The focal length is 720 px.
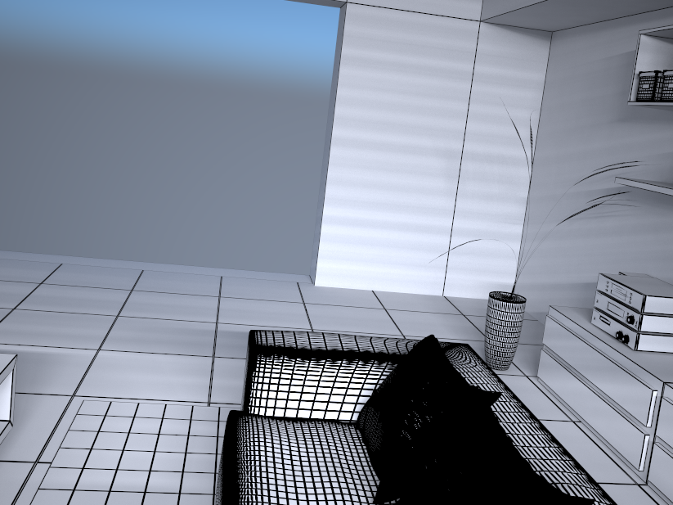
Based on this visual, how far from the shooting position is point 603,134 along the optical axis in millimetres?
4730

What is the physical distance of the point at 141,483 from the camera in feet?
8.78

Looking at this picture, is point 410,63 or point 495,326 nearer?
point 495,326

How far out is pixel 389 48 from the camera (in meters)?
5.47

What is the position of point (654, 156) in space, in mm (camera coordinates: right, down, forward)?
(1850, -556, 4133)

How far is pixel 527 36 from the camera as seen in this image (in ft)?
18.3

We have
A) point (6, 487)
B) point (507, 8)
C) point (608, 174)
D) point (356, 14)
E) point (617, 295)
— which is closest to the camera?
point (6, 487)

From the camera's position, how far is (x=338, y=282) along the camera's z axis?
581 cm

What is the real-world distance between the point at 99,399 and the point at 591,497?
228 cm

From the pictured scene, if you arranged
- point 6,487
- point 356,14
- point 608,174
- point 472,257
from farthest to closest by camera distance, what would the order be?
point 472,257 → point 356,14 → point 608,174 → point 6,487

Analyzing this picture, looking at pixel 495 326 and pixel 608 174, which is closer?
pixel 495 326

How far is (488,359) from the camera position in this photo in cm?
430

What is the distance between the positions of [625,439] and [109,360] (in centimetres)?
252

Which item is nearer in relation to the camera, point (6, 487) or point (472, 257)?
point (6, 487)

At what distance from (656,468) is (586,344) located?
75 centimetres

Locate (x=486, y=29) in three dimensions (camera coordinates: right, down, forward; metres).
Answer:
(1.18, -1.75, 5.54)

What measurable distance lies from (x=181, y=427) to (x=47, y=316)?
1643mm

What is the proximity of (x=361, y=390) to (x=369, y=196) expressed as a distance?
10.4ft

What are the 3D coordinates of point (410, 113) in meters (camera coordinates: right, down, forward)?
(0.59, -1.09, 5.60)

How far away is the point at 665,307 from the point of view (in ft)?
11.1

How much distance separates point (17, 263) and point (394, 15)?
3.39m

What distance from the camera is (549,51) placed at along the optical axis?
563cm

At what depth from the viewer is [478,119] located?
5.68 meters
